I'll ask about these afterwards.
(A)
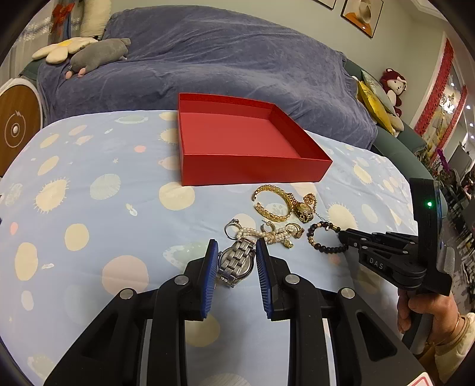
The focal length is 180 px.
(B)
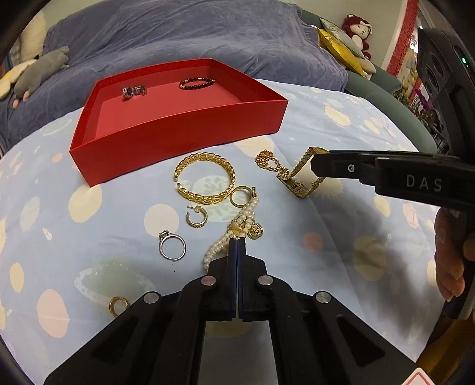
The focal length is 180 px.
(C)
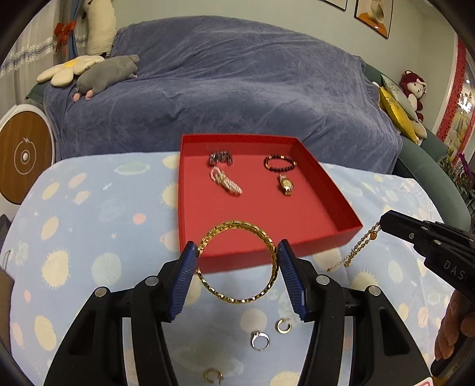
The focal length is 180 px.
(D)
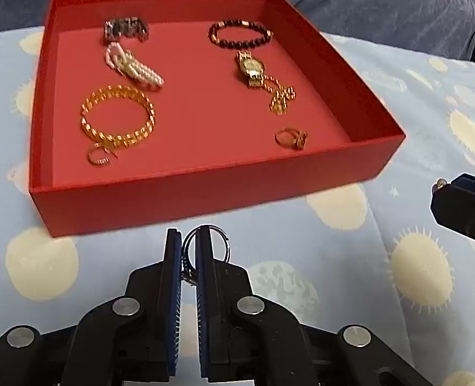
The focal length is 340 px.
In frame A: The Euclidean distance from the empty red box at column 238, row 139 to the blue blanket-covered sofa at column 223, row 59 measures 95 centimeters.
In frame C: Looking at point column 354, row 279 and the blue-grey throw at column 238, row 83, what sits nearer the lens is point column 354, row 279.
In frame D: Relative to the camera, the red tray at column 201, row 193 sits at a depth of 19 centimeters.
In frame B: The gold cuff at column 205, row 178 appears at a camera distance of 17 centimeters.
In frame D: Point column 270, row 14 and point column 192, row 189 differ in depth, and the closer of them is point column 192, row 189.
